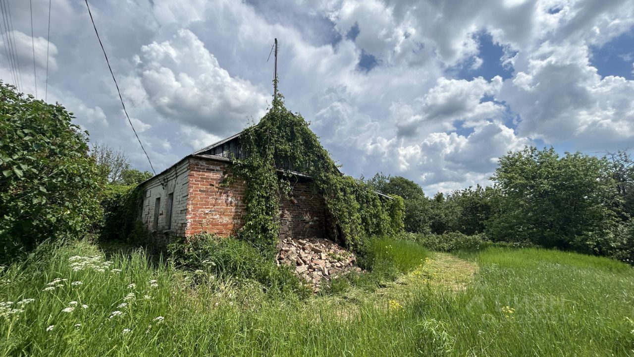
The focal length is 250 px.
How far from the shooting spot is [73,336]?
2166 mm

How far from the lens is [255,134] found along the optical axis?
8.40m

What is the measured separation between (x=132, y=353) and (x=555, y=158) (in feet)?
58.9

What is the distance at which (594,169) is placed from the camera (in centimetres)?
1160

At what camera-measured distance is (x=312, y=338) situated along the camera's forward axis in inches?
115

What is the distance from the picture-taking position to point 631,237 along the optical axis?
32.6 feet

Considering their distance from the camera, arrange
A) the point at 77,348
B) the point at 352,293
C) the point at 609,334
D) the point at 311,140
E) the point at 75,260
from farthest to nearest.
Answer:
the point at 311,140
the point at 352,293
the point at 75,260
the point at 609,334
the point at 77,348

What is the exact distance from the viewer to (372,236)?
961cm

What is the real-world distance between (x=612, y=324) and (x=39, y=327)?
577cm

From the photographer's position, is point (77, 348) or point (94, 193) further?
point (94, 193)

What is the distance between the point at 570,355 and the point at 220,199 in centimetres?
733

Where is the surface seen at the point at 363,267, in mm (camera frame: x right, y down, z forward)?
(1488, 2858, 8109)

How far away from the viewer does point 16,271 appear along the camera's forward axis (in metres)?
3.29

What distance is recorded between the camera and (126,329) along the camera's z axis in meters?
2.29

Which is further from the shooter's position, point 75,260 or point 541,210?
point 541,210

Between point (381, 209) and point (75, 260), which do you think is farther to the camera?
point (381, 209)

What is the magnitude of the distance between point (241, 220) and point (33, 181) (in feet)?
14.4

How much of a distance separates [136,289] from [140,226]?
31.7ft

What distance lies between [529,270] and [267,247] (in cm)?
698

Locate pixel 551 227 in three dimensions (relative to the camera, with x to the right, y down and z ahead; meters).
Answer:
(11.68, 2.43, 12.56)

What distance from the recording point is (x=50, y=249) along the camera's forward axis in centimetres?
433

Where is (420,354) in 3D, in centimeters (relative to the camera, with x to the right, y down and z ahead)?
(107, 181, 260)

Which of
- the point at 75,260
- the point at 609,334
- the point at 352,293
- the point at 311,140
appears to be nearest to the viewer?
the point at 609,334
